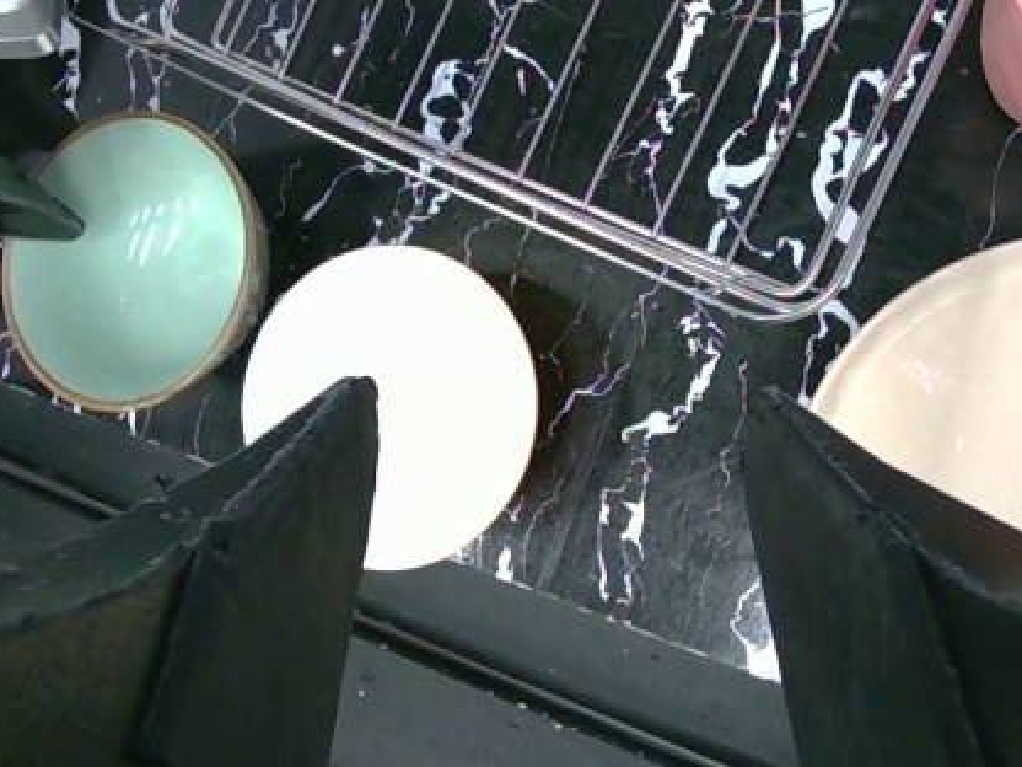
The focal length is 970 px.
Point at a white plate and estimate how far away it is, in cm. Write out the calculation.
Pixel: (401, 318)
Edge pixels: (296, 285), (503, 505)
Size in the image = sqrt((503 - 296)**2 + (505 - 285)**2) = 302 px
Real size ~ 11.5 cm
Depth = focal length * real size / size in the image = 970 * 11.5 / 302 = 36.9 cm
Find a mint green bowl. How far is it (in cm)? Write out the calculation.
Pixel: (124, 313)
Edge pixels: (74, 399), (202, 134)
Size in the image = sqrt((202 - 74)**2 + (399 - 134)**2) = 294 px
Real size ~ 11.8 cm
Depth = focal length * real size / size in the image = 970 * 11.8 / 294 = 38.9 cm
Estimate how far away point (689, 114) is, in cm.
38.9
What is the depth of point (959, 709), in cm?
6.7
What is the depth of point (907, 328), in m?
0.34
